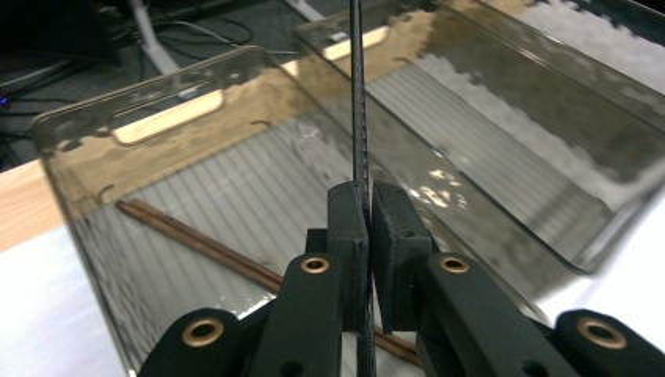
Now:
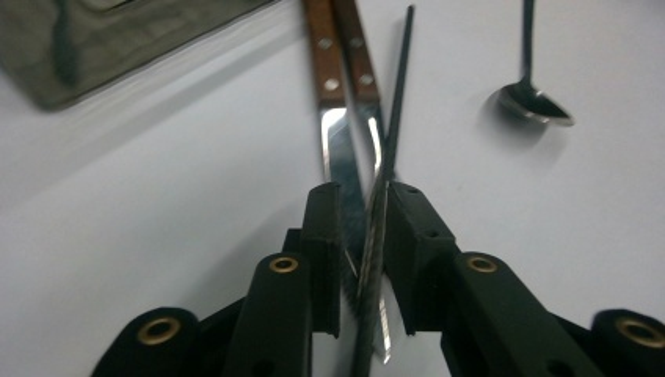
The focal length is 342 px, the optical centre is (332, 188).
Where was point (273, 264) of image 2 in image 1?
on the gripper
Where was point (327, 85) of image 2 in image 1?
out of view
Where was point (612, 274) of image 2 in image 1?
out of view
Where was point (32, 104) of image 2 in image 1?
out of view
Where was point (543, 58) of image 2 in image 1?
out of view
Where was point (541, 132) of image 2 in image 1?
out of view
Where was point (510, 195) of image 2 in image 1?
out of view
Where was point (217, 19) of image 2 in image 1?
out of view
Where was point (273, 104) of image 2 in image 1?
out of view
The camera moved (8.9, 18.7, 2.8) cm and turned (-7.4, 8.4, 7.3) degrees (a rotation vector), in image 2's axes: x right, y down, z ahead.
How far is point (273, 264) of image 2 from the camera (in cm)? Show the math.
In image 1: it moves with the camera, so can't triangulate
Estimated depth ≈ 7.0 cm
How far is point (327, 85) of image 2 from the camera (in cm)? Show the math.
In image 1: out of view, so can't triangulate
Estimated depth ≈ 16.1 cm
